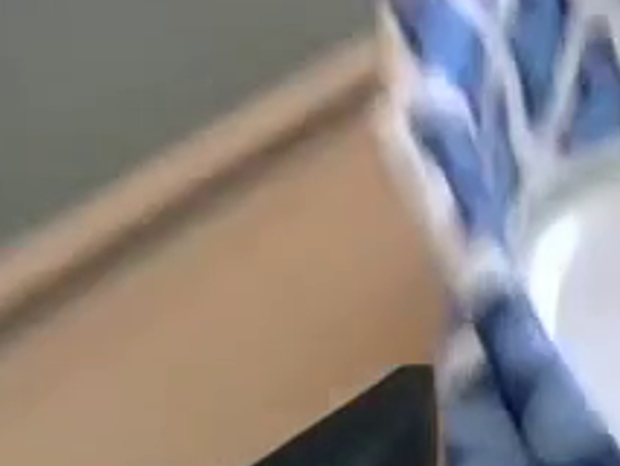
point column 592, row 149 depth: 19.9 centimetres
farther from camera (point column 353, row 135 vs point column 505, row 45): point column 353, row 135
depth of point column 243, row 374: 22.1 centimetres
range to point column 193, row 219: 24.5 centimetres
depth of point column 260, row 77: 130.9 centimetres
point column 601, row 316 z distance from camera: 18.5 centimetres
